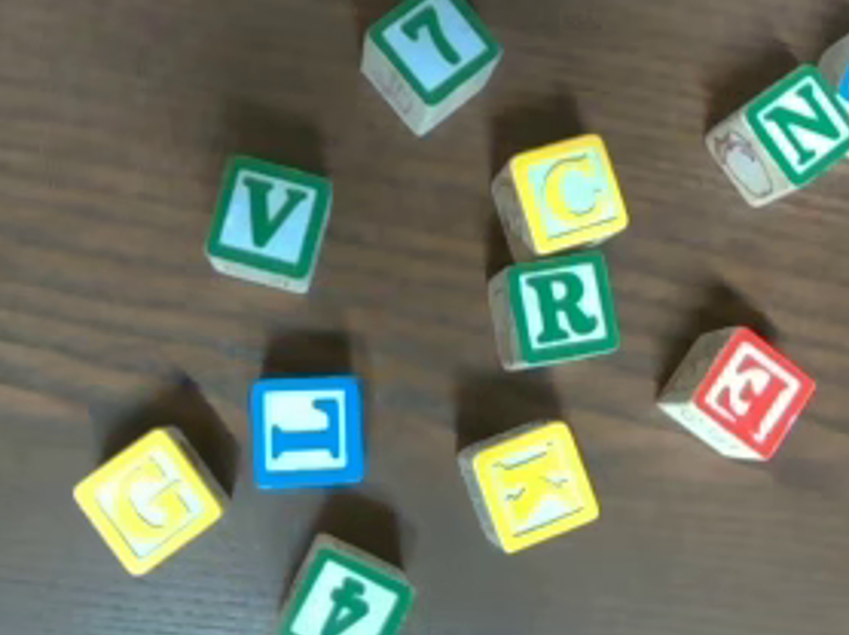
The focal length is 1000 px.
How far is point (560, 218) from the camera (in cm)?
29.1
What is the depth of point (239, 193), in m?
0.280
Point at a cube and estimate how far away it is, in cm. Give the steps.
Pixel: (148, 496)
Endpoints: (103, 535), (201, 462)
Apparent size = sqrt((201 - 103)**2 + (535 - 462)**2) = 122 px
Real size ~ 3.3 cm
Depth = focal length * real size / apparent size = 1000 * 3.3 / 122 = 27.0 cm
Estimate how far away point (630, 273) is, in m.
0.324
